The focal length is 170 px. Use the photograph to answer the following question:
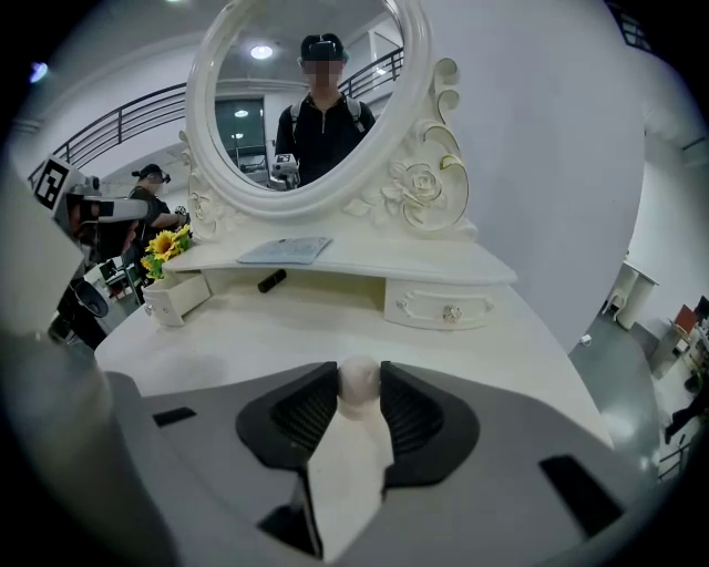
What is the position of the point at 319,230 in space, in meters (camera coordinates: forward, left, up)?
(0.313, 0.079, 0.100)

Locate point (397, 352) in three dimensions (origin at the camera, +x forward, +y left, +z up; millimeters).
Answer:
(202, -47, -90)

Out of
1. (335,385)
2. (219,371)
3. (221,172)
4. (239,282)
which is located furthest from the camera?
(239,282)

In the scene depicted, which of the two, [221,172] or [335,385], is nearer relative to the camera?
[335,385]

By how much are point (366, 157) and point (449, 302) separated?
0.829 ft

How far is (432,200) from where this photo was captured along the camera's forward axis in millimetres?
254

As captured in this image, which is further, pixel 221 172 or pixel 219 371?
pixel 221 172

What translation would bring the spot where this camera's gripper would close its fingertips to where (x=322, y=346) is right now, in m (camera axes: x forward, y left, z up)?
(0.108, 0.043, -0.033)

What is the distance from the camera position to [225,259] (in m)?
0.26

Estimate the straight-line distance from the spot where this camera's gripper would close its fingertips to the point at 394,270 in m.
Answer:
0.12

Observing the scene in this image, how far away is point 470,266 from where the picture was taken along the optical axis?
0.20 meters

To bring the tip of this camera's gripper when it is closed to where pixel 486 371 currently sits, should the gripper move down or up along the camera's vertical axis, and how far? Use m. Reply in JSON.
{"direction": "down", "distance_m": 0.057}

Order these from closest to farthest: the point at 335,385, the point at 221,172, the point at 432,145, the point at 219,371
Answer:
the point at 335,385 → the point at 219,371 → the point at 432,145 → the point at 221,172

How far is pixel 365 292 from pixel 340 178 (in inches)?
8.21

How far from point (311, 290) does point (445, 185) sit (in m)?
0.31

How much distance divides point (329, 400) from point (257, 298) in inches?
11.54

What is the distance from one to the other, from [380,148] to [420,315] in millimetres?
261

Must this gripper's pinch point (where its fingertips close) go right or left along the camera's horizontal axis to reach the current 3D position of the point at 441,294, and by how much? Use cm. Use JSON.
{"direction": "right", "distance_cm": 10.7}

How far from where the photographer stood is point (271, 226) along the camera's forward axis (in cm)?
32.3

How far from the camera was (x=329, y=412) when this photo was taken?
0.09 meters

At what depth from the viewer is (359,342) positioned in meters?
0.22

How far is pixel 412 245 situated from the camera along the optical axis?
10.68 inches

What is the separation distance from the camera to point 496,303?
0.19 metres

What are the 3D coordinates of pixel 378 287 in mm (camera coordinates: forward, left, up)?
(330, -36, -10)

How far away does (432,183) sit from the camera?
0.786 feet

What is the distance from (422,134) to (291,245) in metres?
0.28
